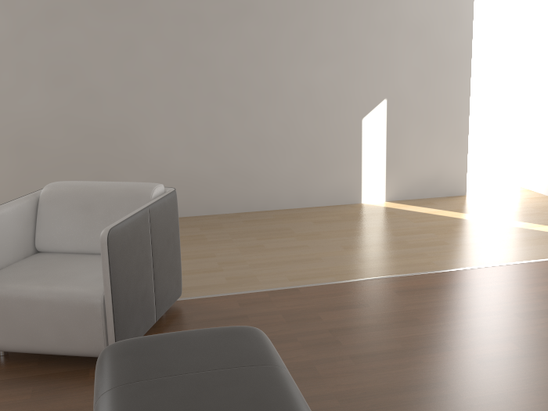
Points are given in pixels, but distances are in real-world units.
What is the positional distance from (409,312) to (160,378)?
1.78m

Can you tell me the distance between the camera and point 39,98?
548 centimetres

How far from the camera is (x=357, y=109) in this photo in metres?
6.08

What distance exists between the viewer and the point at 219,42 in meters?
5.69

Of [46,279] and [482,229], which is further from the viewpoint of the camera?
[482,229]

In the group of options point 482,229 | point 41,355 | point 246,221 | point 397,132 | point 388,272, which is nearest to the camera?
point 41,355

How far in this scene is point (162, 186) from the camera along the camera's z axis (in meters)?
3.76

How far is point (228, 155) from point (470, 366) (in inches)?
130

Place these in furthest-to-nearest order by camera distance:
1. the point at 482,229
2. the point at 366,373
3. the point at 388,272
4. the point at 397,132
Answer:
1. the point at 397,132
2. the point at 482,229
3. the point at 388,272
4. the point at 366,373

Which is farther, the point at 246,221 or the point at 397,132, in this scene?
the point at 397,132

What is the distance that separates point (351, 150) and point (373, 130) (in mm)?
269

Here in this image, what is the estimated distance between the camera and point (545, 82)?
249 inches

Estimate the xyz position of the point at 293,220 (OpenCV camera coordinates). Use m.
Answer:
(0.17, 0.12, 5.73)

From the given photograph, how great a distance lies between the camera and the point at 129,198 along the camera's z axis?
3.63 metres

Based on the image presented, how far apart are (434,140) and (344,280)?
255cm

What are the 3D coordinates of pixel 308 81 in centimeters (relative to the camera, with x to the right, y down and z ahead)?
(29, -106, 593)

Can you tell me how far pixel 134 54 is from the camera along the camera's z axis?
5.56 meters

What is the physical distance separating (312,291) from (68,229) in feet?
4.63

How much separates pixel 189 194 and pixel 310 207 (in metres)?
1.08

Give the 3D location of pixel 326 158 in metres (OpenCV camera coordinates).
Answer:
(0.47, -0.41, 6.12)

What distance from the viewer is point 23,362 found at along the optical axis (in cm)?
328

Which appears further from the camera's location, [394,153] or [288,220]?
[394,153]

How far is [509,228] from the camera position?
17.4 ft
